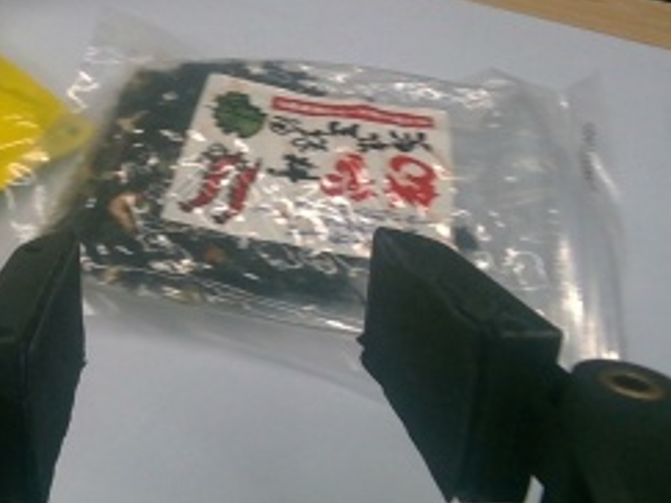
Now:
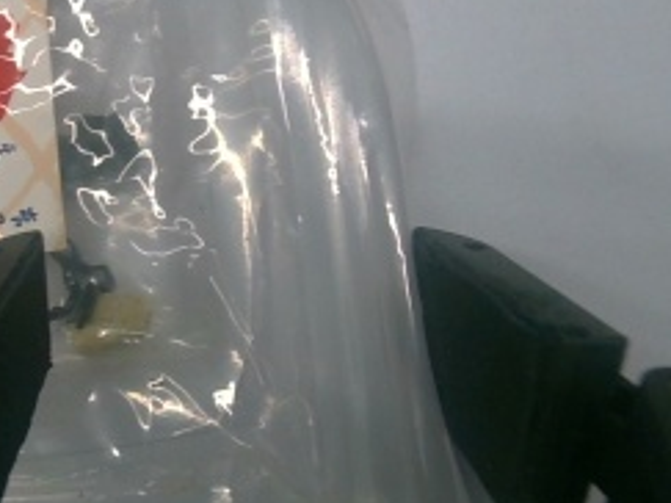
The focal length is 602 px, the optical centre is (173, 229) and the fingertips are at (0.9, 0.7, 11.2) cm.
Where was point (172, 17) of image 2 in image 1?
[508, 194]
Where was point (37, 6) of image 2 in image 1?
[447, 169]
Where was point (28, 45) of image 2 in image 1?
[441, 184]
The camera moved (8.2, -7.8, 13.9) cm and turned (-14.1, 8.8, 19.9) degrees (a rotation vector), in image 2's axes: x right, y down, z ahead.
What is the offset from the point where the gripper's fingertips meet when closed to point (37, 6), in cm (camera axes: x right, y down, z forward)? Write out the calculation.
Match in image 1: (447, 169)
Lens distortion: small
Without the rotation = (447, 169) rotated by (14.1, -8.8, -19.9) degrees = (296, -56)
Shift in x = 296 - 37 = 259 px
Pixels from centre = 296 - 173 = 123 px
Depth = (focal length * move right - pixels from centre * move ahead) / shift = (602 * 8.2 - 123 * 13.9) / 259 = (4936.4 - 1709.7) / 259 = 3226.7 / 259 = 12.5 cm
Right of the camera = (x - centre x) * depth / focal length = (37 - 173) * 12.5 / 602 = -2.8 cm
Down from the camera = (y - centre y) * depth / focal length = (6 - 229) * 12.5 / 602 = -4.6 cm
From the fingertips = (right, down, depth) - fingertips = (-2.8, -4.6, 12.5) - (0.9, 0.7, 11.2) = (-3.7, -5.3, 1.3) cm
Would closing now pinch that exact spot? no
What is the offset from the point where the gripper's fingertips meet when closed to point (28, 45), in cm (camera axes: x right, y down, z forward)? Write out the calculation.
Match in image 1: (441, 184)
Lens distortion: small
Without the rotation = (441, 184) rotated by (14.1, -8.8, -19.9) degrees = (295, -38)
Shift in x = 295 - 28 = 267 px
Pixels from centre = 295 - 173 = 122 px
Depth = (focal length * move right - pixels from centre * move ahead) / shift = (602 * 8.2 - 122 * 13.9) / 267 = (4936.4 - 1695.8) / 267 = 3240.6 / 267 = 12.1 cm
Right of the camera = (x - centre x) * depth / focal length = (28 - 173) * 12.1 / 602 = -2.9 cm
Down from the camera = (y - centre y) * depth / focal length = (45 - 229) * 12.1 / 602 = -3.7 cm
From the fingertips = (right, down, depth) - fingertips = (-2.9, -3.7, 12.1) - (0.9, 0.7, 11.2) = (-3.8, -4.4, 0.9) cm
Would closing now pinch that exact spot? no
